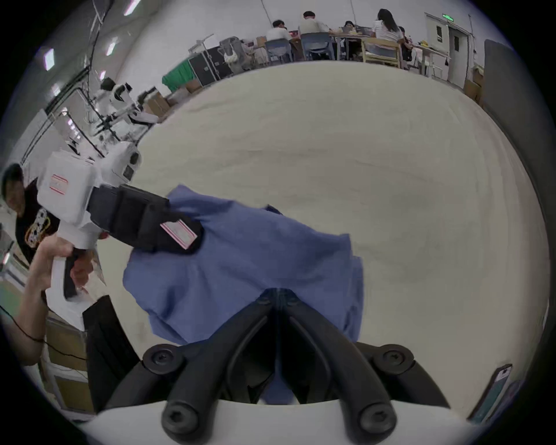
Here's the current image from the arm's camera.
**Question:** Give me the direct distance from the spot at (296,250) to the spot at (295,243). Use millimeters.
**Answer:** 8 millimeters.

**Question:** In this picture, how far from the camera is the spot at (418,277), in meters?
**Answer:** 0.122 meters.

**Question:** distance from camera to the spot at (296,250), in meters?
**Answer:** 0.162 meters.

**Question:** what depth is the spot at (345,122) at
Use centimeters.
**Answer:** 26.3 centimeters.

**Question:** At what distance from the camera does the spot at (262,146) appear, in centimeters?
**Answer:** 28.2 centimeters.

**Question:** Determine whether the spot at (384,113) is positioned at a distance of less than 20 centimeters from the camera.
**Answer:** No.

